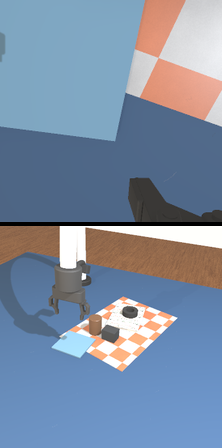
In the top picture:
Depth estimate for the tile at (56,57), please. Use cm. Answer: 21.8
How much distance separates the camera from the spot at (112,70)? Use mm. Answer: 227
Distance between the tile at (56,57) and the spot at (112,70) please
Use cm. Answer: 4.0
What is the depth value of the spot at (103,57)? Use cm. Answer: 22.2
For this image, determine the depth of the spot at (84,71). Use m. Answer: 0.225
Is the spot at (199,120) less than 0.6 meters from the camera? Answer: Yes.
